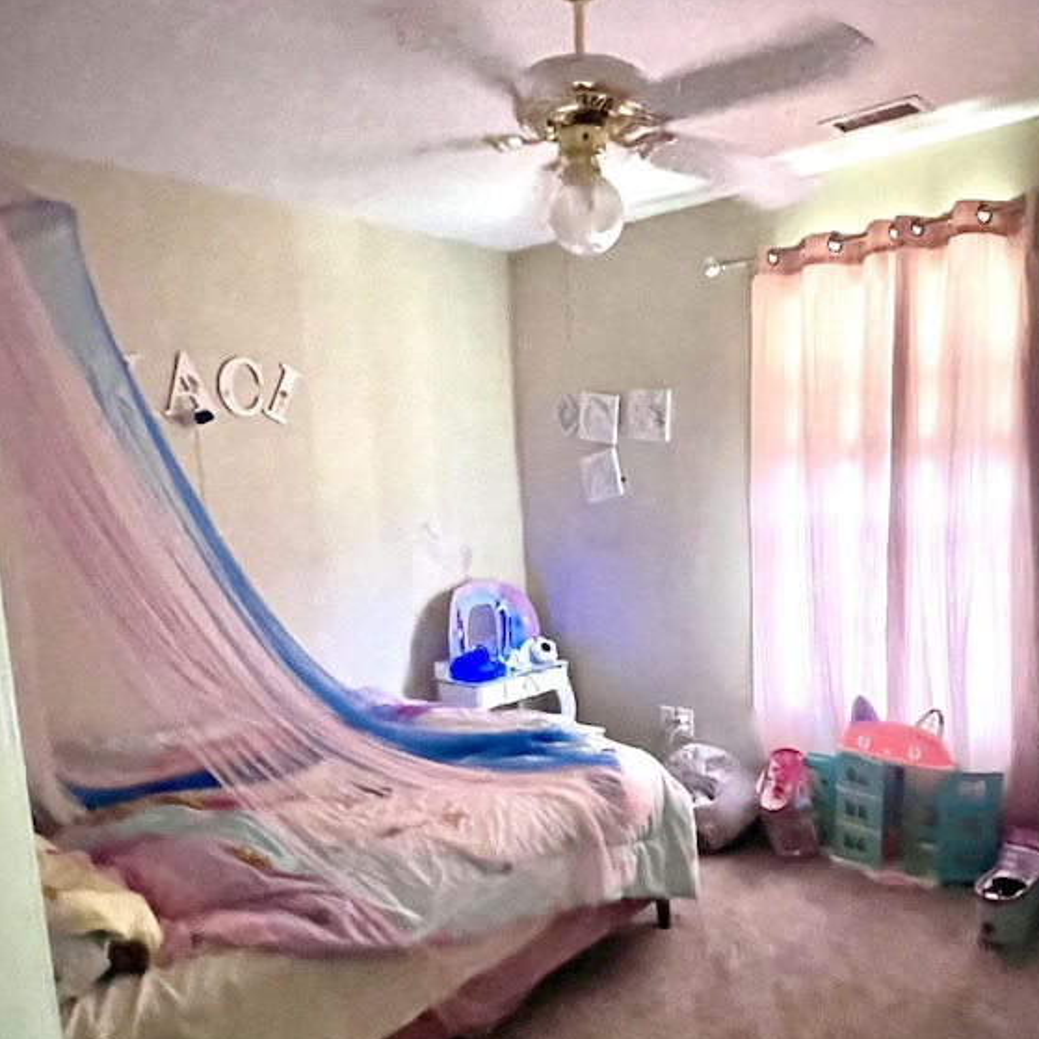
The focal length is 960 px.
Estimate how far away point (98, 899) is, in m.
1.90
